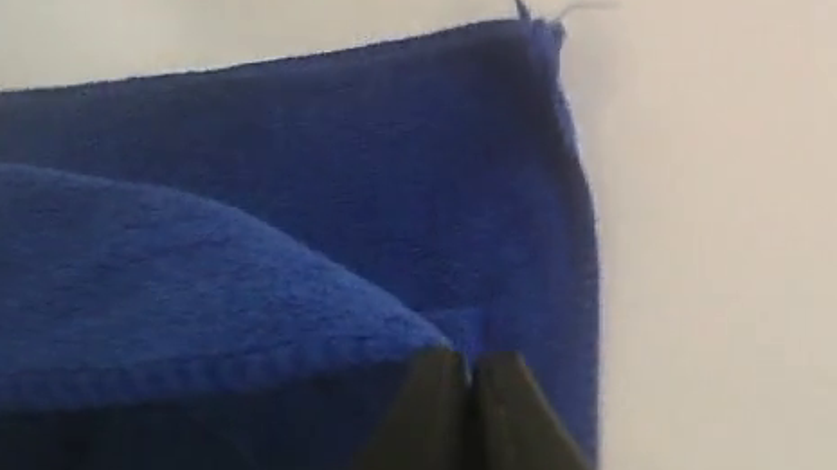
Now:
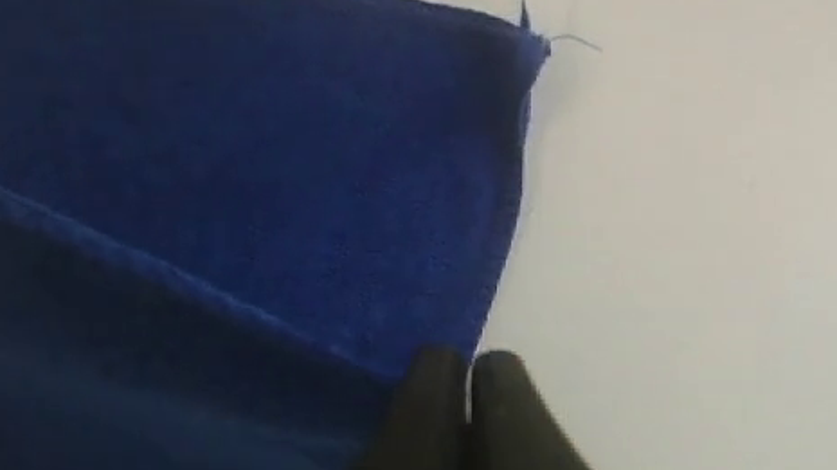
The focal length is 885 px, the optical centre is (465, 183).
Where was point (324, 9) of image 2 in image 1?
[327, 86]
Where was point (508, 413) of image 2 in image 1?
on the gripper
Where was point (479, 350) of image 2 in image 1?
[606, 380]
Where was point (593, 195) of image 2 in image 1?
[668, 167]
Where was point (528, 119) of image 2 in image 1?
[569, 114]
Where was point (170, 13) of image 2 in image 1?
[184, 151]
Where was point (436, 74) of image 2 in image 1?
[458, 106]
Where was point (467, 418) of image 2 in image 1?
on the gripper
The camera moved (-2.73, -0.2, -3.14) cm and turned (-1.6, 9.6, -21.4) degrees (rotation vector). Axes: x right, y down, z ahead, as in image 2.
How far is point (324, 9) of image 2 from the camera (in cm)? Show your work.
In image 1: (327, 86)
Lens distortion: small
Without the rotation = (327, 86) rotated by (1.6, -9.6, 21.4) degrees = (225, -16)
Parallax in x = 225 - 324 = -99 px
Pixels from centre = 225 - 465 = -240 px
Depth = (focal length * move right - pixels from centre * move ahead) / parallax = (885 * (-2.73) - (-240) * (-3.14)) / (-99) = (-2416.05 - 753.6) / (-99) = -3169.65 / (-99) = 32.0 cm
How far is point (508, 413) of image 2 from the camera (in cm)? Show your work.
In image 1: it moves with the camera, so can't triangulate
Depth: about 9.7 cm
